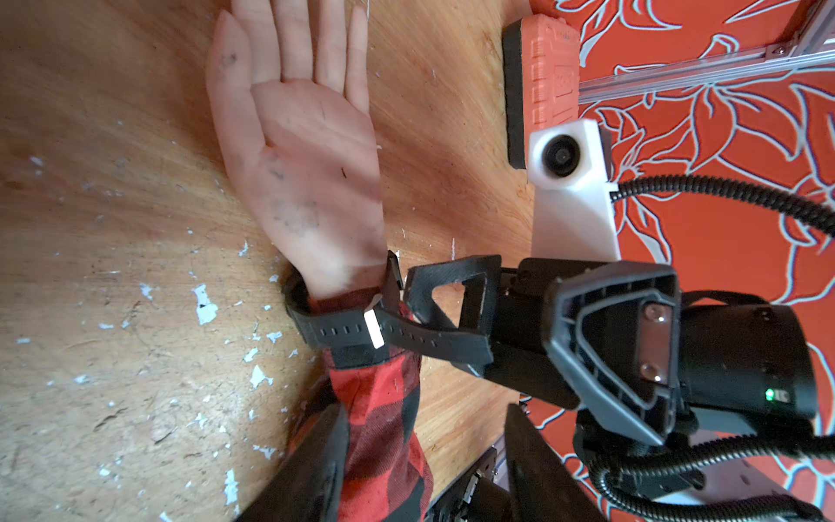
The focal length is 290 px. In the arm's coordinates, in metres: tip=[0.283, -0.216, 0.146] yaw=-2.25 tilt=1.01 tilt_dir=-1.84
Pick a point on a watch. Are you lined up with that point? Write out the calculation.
Watch: at (344, 329)
Spot straight below the gripper: (238, 329)
Error right in the picture ≈ 0.027 m
Error up in the picture ≈ 0.004 m
Picture right, in the arm's axes = (cos(yaw), sin(yaw)) = (cos(-2.25), sin(-2.25)) = (-0.628, -0.778)
Picture up, in the arm's axes = (-sin(yaw), cos(yaw)) = (0.778, -0.628)
Move = error right × picture right + error up × picture up = 0.027 × (-0.628, -0.778) + 0.004 × (0.778, -0.628) = (-0.014, -0.024) m
Goal = tip + move = (0.283, -0.216) + (-0.014, -0.024) = (0.269, -0.240) m
Distance to move = √((-0.014)² + (-0.024)²) = 0.028 m
Lined up (within 0.02 m)? 0.028 ≥ 0.02, so no
